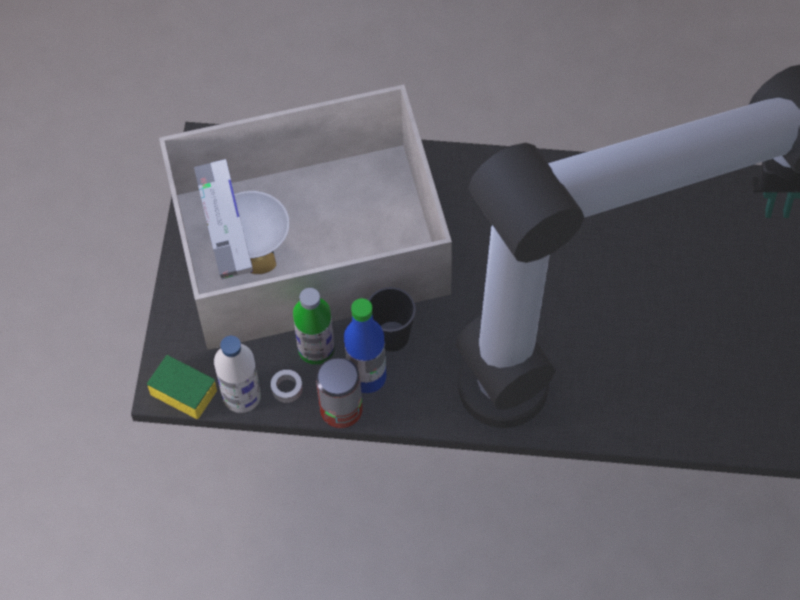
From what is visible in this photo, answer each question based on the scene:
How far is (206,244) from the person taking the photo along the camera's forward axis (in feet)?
10.200

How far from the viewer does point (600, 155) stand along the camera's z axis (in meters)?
2.533

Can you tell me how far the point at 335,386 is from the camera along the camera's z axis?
2851 millimetres

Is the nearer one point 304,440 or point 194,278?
point 194,278

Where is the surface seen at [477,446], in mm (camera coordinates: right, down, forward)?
(120, 227, 2944)

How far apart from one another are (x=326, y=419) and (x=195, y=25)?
149.1 cm

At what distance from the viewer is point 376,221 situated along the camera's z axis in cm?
312.3

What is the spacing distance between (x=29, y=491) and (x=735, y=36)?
1.779 m

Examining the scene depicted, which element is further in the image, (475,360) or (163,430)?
(163,430)

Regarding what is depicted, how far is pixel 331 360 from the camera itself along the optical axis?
2.872 metres

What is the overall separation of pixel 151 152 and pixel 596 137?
938mm

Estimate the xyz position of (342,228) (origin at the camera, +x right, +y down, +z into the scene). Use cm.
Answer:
(-9.4, -11.7, 311.8)

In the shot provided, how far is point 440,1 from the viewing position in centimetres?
417.8

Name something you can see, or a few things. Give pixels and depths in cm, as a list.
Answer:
- cup (393, 316): 302.1 cm
- sponge (182, 386): 294.6 cm

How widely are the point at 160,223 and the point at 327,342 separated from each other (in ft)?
3.500

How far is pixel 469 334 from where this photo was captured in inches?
112.66

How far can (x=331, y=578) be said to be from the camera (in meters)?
3.556
